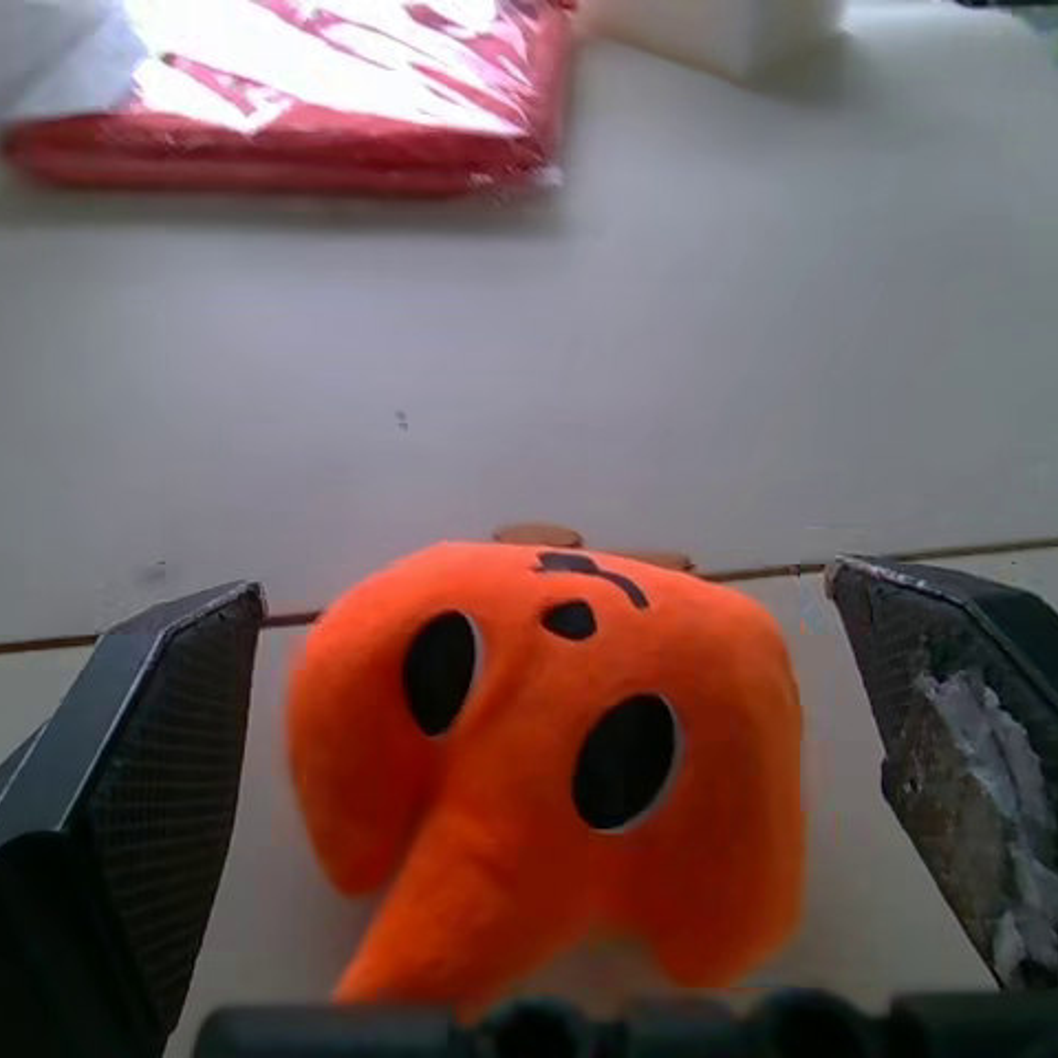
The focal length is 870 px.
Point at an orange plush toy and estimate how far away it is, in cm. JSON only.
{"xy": [552, 737], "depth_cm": 12.9}
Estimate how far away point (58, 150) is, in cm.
32.9
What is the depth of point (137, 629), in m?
0.082
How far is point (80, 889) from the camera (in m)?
0.062
